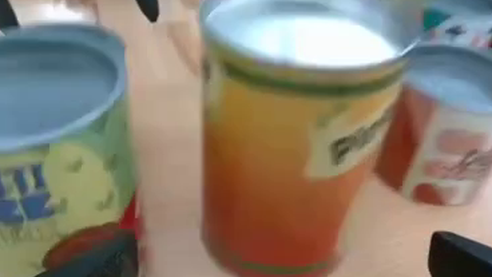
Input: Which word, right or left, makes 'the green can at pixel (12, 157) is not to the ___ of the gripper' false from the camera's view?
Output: left
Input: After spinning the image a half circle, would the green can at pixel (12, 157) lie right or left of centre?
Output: right
